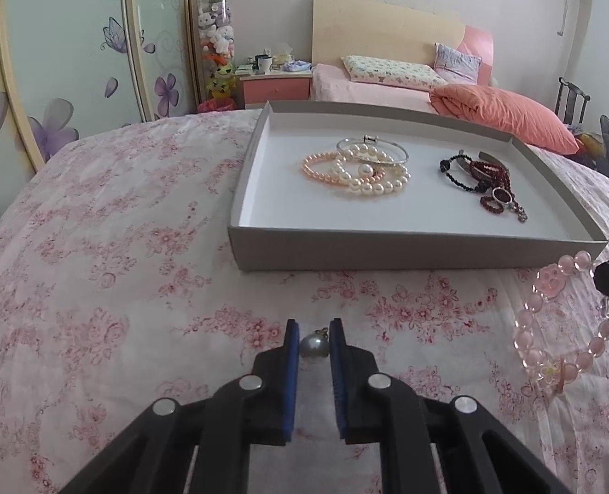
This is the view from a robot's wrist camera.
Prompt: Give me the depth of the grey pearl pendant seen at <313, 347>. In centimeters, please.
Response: around 11.7 centimeters

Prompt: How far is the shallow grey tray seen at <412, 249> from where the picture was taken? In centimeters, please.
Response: around 14.8 centimeters

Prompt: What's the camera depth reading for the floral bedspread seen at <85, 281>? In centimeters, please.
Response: around 15.5 centimeters

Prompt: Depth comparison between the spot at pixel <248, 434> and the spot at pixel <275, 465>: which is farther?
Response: the spot at pixel <275, 465>

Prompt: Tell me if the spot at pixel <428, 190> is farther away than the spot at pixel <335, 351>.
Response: yep

